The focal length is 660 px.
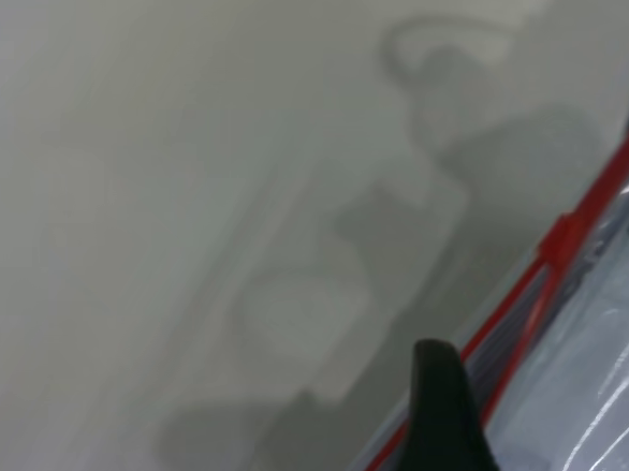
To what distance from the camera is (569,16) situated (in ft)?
1.129

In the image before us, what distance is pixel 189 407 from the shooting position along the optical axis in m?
0.269

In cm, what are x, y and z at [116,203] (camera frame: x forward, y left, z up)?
(29.8, 8.9, 1.4)

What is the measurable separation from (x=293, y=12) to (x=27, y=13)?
0.425ft

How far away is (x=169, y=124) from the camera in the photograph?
0.312 meters

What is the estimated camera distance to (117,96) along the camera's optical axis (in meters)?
0.316

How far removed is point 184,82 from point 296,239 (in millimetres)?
97

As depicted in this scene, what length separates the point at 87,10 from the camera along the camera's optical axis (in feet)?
1.083

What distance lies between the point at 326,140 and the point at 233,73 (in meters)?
0.057

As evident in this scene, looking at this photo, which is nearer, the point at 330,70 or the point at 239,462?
the point at 239,462

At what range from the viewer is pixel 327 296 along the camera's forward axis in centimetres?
28.7

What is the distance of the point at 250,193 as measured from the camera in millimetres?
303

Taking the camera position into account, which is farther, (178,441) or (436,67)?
(436,67)

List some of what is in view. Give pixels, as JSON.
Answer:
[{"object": "zipper", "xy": [598, 193]}, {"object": "slider", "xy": [562, 234]}]

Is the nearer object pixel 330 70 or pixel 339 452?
pixel 339 452

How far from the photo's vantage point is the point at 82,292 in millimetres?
284

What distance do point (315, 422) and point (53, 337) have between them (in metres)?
0.114

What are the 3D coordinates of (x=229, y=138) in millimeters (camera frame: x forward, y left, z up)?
(311, 40, 46)
